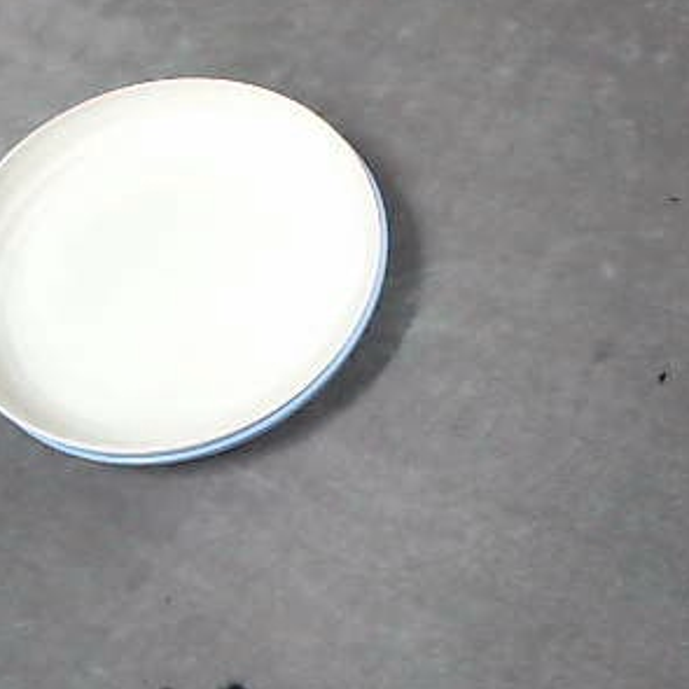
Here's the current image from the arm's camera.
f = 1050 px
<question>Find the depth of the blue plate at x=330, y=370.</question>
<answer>0.431 m.</answer>
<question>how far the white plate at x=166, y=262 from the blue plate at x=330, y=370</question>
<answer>0.111 m.</answer>
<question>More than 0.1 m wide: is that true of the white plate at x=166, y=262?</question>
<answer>Yes.</answer>
